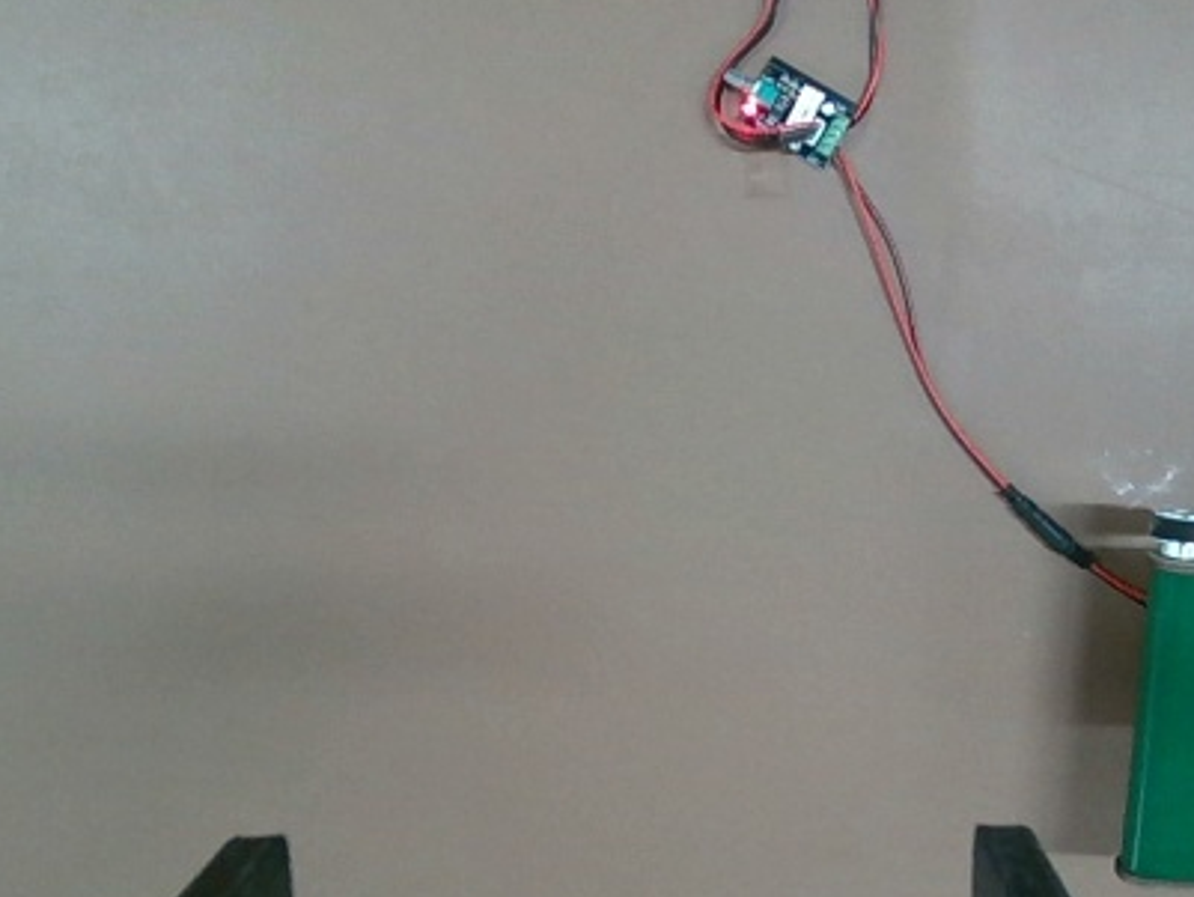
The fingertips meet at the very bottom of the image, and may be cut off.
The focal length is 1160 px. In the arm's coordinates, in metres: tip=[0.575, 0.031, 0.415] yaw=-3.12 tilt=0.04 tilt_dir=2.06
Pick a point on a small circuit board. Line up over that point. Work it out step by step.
Small circuit board: at (790, 111)
Where the gripper would land: (678, 442)
Offset right in the picture ≈ 0.058 m
Offset up in the picture ≈ 0.161 m
Picture right, in the arm's axes = (cos(yaw), sin(yaw)) = (cos(-3.12), sin(-3.12)) = (-1.000, -0.022)
Picture up, in the arm's axes = (-sin(yaw), cos(yaw)) = (0.022, -1.000)
Move = offset right * picture right + offset up * picture up = 0.058 * (-1.000, -0.022) + 0.161 * (0.022, -1.000) = (-0.054, -0.162) m
New position = tip + move = (0.575, 0.031) + (-0.054, -0.162) = (0.521, -0.131) m
Distance to move = sqrt((-0.054)^2 + (-0.162)^2) = 0.171 m
Lined up to begin with (within 0.02 m)? 0.171 >= 0.02, so no
